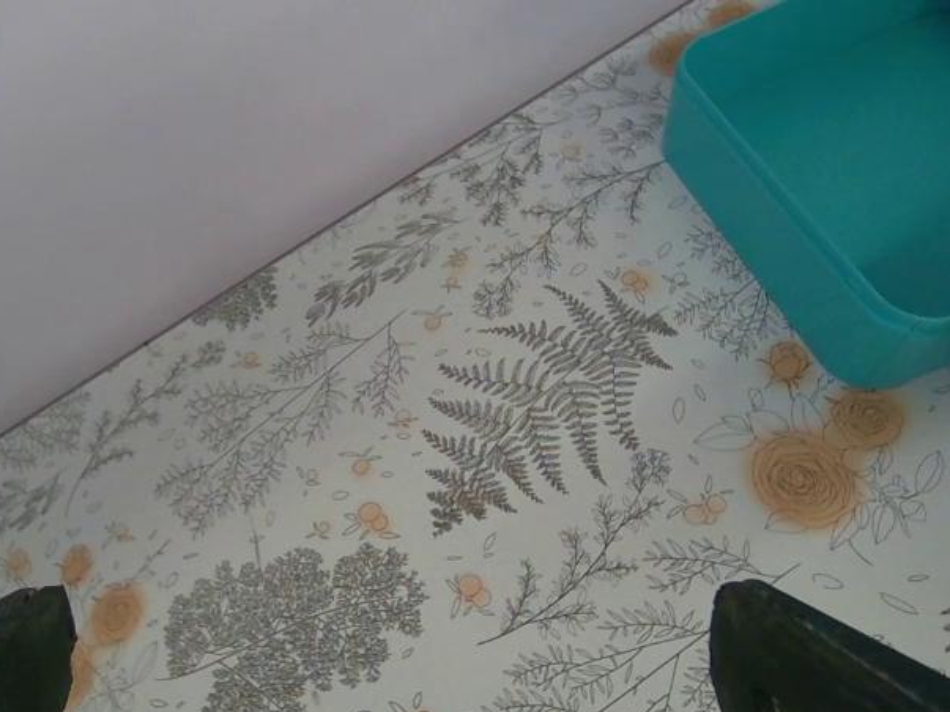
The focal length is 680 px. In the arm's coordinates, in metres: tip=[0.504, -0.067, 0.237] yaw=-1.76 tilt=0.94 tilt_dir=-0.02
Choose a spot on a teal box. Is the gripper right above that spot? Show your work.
Teal box: at (851, 129)
Going straight down, the gripper lands at: (509, 695)
Error right in the picture ~ 0.207 m
Error up in the picture ~ 0.267 m
Picture right, in the arm's axes = (cos(yaw), sin(yaw)) = (cos(-1.76), sin(-1.76)) = (-0.188, -0.982)
Picture up, in the arm's axes = (-sin(yaw), cos(yaw)) = (0.982, -0.188)
Move = error right * picture right + error up * picture up = 0.207 * (-0.188, -0.982) + 0.267 * (0.982, -0.188) = (0.223, -0.253) m
Goal = tip + move = (0.504, -0.067) + (0.223, -0.253) = (0.727, -0.320) m
Distance to move = sqrt(0.223**2 + (-0.253)**2) = 0.337 m
Lined up (within 0.02 m)? 0.337 >= 0.02, so no
